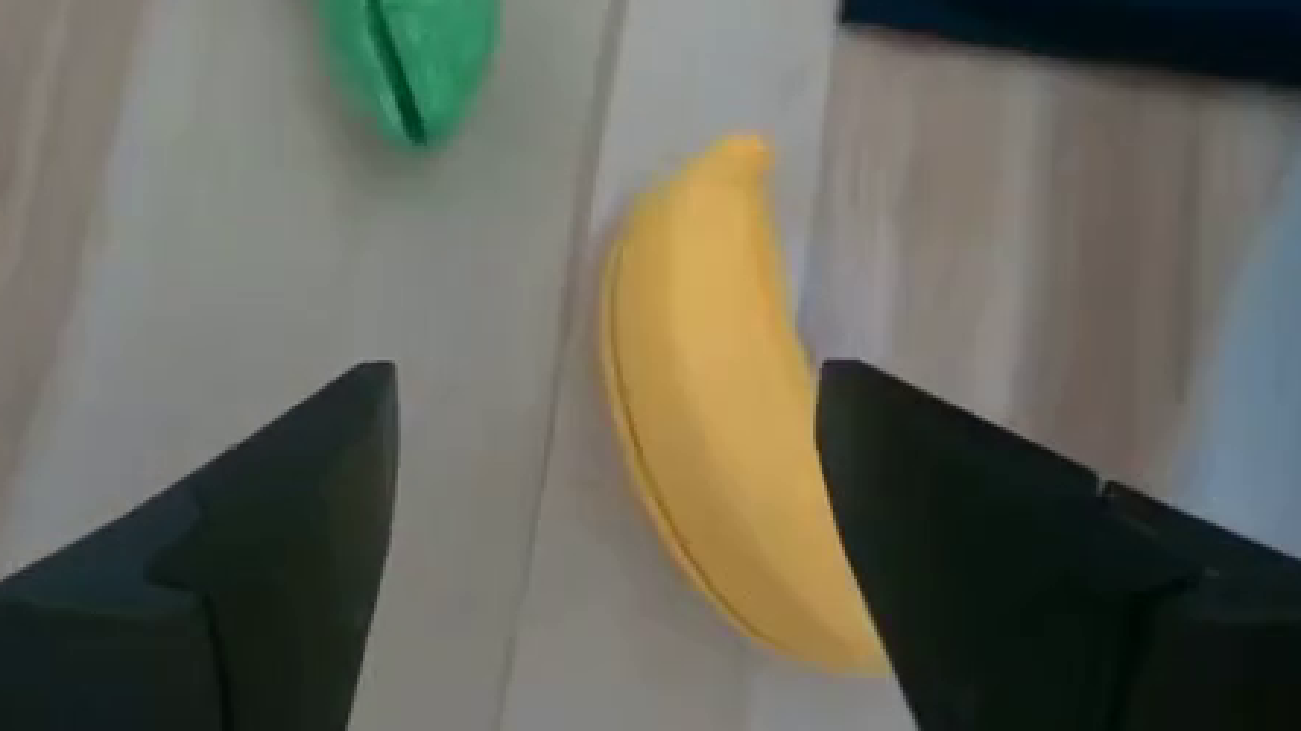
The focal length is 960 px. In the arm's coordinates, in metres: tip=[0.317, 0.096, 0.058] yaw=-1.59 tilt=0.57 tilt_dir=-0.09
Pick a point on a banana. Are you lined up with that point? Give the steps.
Banana: pixel (708, 378)
Where the gripper would land: (560, 411)
Offset right in the picture: about 0.022 m
Offset up in the picture: about 0.004 m
Picture right, in the arm's axes = (cos(yaw), sin(yaw)) = (cos(-1.59), sin(-1.59)) = (-0.019, -1.000)
Picture up, in the arm's axes = (-sin(yaw), cos(yaw)) = (1.000, -0.019)
Move = offset right * picture right + offset up * picture up = 0.022 * (-0.019, -1.000) + 0.004 * (1.000, -0.019) = (0.004, -0.022) m
New position = tip + move = (0.317, 0.096) + (0.004, -0.022) = (0.321, 0.074) m
Distance to move = sqrt(0.004^2 + (-0.022)^2) = 0.022 m
Lined up (within 0.02 m)? 0.022 >= 0.02, so no
